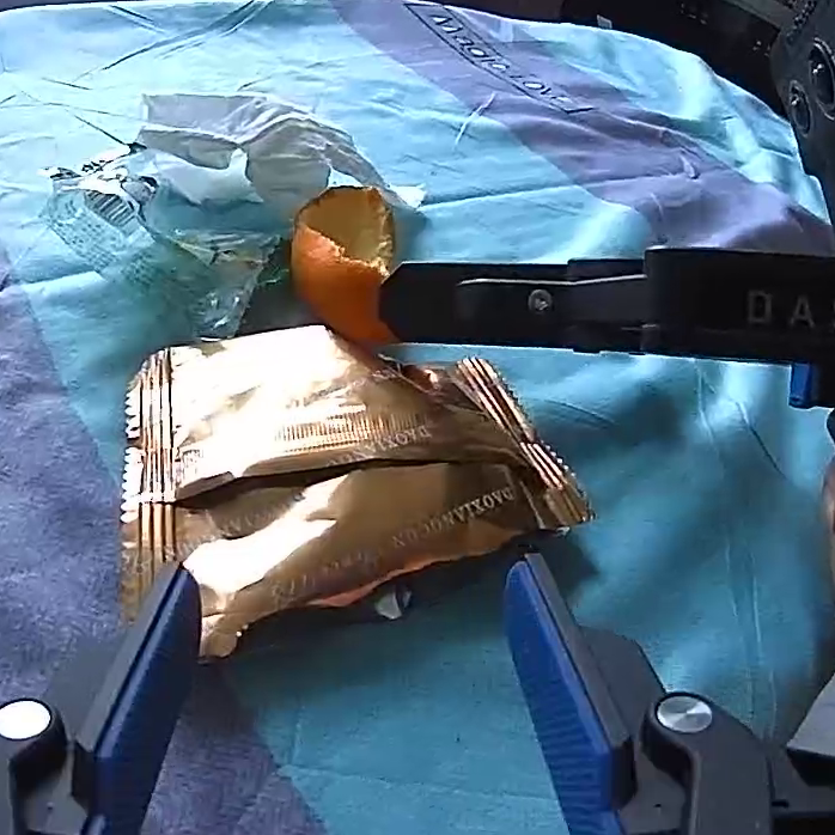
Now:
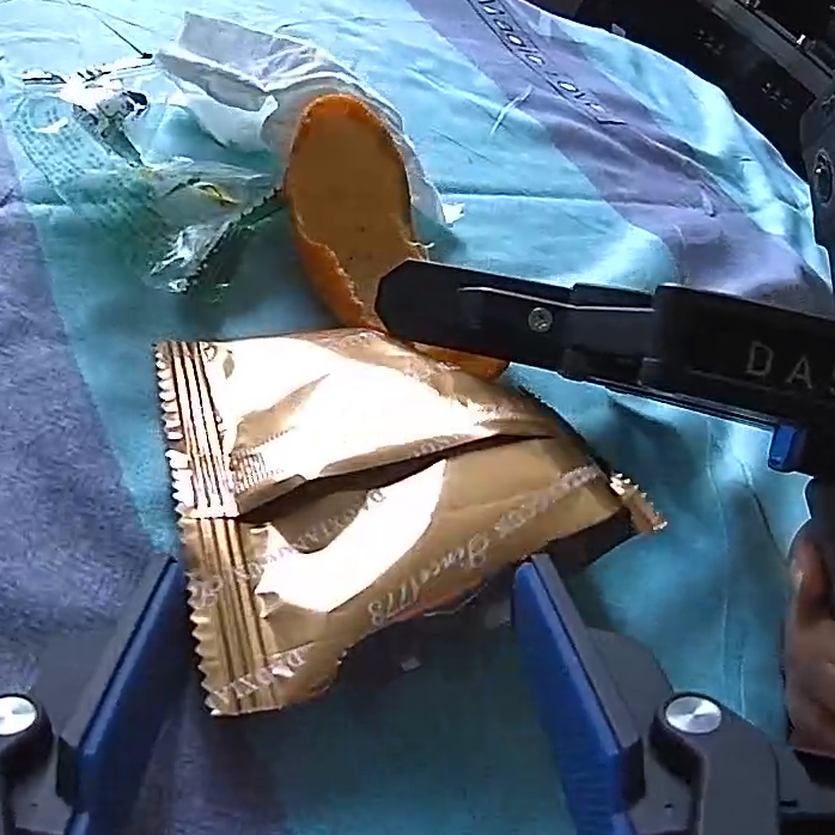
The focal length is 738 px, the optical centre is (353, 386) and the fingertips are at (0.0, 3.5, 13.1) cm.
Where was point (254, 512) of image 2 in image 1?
[196, 500]
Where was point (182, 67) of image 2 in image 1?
[163, 139]
